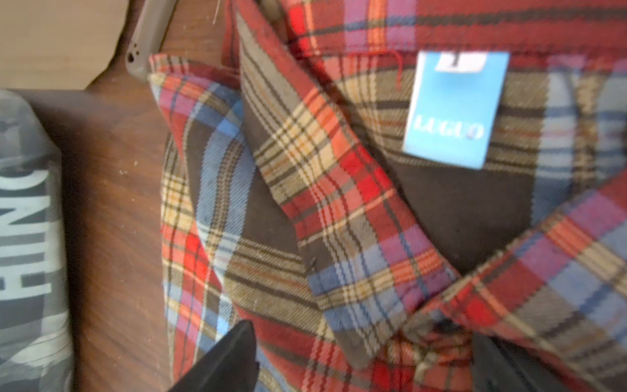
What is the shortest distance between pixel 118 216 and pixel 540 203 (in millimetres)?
251

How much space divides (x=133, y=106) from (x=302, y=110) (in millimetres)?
166

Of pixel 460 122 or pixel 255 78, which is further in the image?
pixel 255 78

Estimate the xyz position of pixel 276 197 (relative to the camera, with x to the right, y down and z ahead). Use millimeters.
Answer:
(-14, 0, 113)

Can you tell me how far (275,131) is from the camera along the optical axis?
0.11 m

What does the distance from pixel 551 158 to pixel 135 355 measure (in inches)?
10.16

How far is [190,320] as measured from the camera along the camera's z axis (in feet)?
0.51

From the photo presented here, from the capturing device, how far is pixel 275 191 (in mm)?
113

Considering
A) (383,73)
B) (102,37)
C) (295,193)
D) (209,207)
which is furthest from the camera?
(102,37)

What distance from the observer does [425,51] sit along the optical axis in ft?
0.24

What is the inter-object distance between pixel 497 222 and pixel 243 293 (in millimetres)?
96

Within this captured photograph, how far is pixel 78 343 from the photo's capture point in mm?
244

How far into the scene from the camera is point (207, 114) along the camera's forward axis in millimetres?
129

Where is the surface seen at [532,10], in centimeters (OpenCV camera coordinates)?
(5.3, -4.2, 5.8)

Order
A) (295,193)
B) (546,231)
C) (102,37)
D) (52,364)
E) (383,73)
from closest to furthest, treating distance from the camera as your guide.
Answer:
1. (546,231)
2. (383,73)
3. (295,193)
4. (102,37)
5. (52,364)

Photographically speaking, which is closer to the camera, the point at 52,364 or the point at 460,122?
the point at 460,122

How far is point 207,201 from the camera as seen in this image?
0.423 ft

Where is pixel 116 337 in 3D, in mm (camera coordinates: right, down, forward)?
(-140, 94, 220)

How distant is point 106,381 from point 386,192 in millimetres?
255

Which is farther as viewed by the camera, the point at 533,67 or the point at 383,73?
the point at 383,73

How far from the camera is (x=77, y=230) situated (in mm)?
243

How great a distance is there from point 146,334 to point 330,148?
7.54 inches

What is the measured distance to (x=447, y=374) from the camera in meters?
0.09
